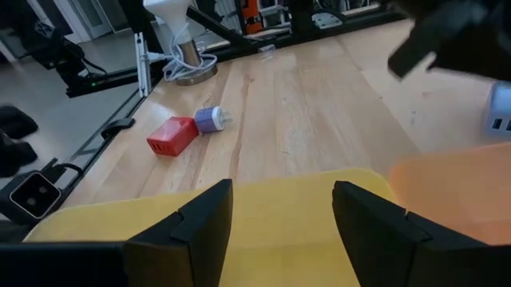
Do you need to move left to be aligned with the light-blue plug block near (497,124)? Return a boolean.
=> false
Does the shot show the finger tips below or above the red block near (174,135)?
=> In the shot, the finger tips are below the red block near (174,135).
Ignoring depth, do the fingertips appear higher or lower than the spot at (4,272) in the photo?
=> The fingertips are higher in the photo.
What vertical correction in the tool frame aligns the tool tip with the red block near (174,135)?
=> Move 5.0cm down.
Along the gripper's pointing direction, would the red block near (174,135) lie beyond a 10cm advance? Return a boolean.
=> true
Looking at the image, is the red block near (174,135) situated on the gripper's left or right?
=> That's left.
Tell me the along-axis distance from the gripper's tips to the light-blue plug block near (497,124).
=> I'd say 13.0cm.
